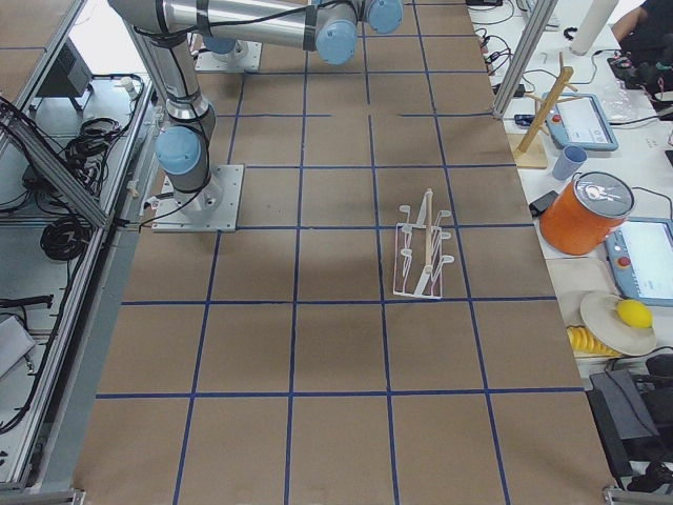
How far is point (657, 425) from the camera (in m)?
0.891
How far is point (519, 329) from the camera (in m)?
1.017
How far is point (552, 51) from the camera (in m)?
1.740
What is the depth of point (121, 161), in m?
2.175
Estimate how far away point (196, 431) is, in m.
0.906
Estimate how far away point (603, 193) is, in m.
1.065
